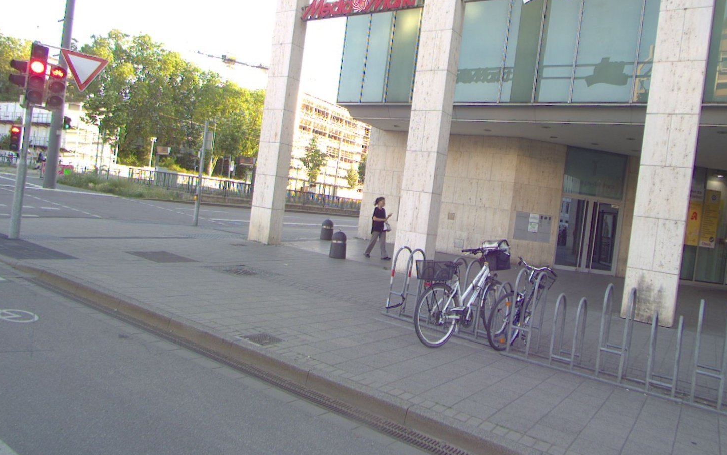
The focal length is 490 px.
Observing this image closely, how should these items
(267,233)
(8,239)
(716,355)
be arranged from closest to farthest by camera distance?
(716,355)
(8,239)
(267,233)

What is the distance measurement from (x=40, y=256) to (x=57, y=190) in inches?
699

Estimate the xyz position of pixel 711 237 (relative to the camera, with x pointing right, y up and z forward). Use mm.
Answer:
(12621, -349, 16948)

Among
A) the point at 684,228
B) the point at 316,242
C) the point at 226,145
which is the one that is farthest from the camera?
the point at 226,145

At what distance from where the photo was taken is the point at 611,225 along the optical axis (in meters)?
20.0

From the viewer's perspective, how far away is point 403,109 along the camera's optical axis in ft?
52.5

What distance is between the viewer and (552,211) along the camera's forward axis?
54.1ft

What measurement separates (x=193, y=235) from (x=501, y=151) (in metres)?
10.1

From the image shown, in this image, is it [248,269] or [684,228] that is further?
[248,269]

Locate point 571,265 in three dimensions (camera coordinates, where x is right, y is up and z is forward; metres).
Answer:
(8.46, -1.49, 19.48)

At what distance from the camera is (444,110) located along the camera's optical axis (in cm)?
1119

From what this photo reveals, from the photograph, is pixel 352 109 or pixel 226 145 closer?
pixel 352 109

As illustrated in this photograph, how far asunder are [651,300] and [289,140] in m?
10.1

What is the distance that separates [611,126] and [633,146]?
286 cm

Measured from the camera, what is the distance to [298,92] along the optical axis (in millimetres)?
14513

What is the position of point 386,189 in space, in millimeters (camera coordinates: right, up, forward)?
(908, 1431, 19078)

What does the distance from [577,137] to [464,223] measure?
4738 mm

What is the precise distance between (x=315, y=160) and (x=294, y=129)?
33.4 m

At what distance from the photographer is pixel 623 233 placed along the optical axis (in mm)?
16684

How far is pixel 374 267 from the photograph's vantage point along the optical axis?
40.5 feet

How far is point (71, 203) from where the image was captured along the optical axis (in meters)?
19.5

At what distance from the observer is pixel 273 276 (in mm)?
9716

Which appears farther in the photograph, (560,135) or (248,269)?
(560,135)
